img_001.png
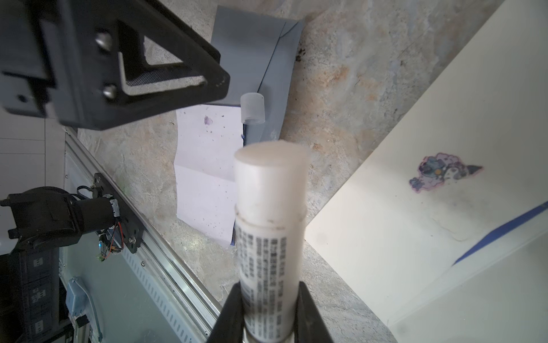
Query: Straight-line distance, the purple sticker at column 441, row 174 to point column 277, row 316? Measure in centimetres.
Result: approx 15.8 cm
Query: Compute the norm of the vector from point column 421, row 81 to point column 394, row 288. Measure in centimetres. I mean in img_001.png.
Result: ~15.9 cm
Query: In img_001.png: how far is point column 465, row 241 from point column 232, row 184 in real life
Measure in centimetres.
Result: Just about 22.3 cm.
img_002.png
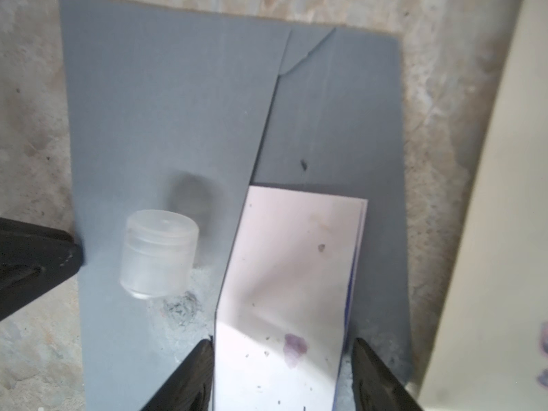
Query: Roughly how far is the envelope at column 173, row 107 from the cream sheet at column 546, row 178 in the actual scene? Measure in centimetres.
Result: It's about 12.8 cm.
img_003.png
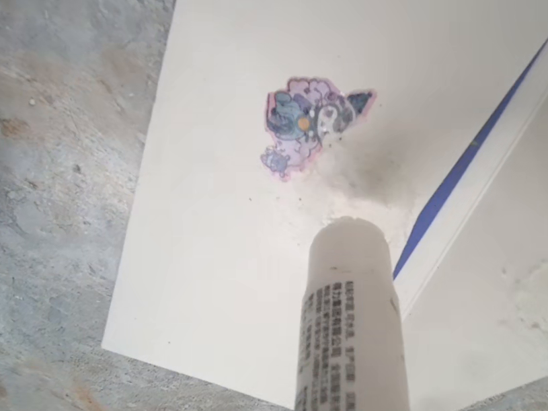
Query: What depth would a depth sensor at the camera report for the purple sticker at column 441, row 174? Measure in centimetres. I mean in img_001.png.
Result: 14.4 cm, roughly.
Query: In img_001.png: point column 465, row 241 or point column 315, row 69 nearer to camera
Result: Closer: point column 465, row 241
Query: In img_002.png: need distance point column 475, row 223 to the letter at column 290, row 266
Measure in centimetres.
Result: approx 6.3 cm
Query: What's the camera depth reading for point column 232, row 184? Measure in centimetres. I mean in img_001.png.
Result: Roughly 25.1 cm from the viewpoint.
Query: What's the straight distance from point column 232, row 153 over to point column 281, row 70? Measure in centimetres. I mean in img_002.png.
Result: The distance is about 3.3 cm.
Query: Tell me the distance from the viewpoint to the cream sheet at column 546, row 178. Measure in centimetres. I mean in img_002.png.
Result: Looks like 6.6 cm.
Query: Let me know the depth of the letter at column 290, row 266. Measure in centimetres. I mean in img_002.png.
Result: The camera is 9.0 cm from the letter at column 290, row 266.
